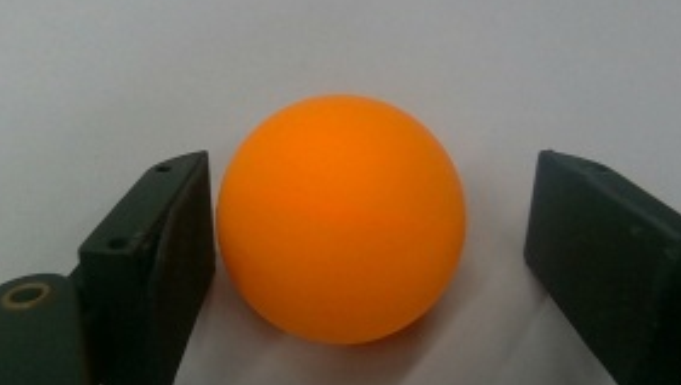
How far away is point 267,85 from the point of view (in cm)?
12.5

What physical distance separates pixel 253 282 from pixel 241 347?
0.080ft

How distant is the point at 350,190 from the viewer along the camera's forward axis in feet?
0.237

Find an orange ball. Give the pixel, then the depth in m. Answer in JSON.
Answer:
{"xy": [342, 219], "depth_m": 0.072}

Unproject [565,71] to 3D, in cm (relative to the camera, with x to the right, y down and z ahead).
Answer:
(5.4, -2.9, 12.8)

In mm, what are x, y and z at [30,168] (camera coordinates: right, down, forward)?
(-69, -5, 113)

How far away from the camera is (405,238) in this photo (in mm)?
75

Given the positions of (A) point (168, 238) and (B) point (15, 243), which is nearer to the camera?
(A) point (168, 238)

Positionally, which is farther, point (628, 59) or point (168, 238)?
point (628, 59)

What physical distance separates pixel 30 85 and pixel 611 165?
5.35 inches

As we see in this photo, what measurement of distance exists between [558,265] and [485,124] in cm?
4.5

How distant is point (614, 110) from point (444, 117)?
0.039m

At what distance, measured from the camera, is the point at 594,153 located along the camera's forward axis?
118mm

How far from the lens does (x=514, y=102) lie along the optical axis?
0.405 ft

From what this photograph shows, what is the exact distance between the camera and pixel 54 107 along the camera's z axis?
0.121m

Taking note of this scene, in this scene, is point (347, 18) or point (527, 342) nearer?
point (527, 342)

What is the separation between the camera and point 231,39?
131 mm

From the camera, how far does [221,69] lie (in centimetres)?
12.7
